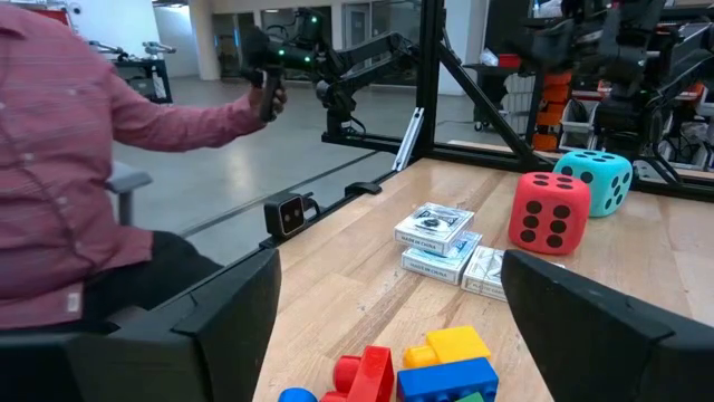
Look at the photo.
Quick one: depth of the point at <212, 310>?
A) 0.107 m
B) 0.068 m
-> B
depth of the dice at <549, 210>
A) 0.406 m
B) 0.117 m
C) 0.063 m
D) 0.218 m
-> A
Which is closer: the point at <524, 312>, the point at <367, 57>?
A) the point at <367, 57>
B) the point at <524, 312>
-> B
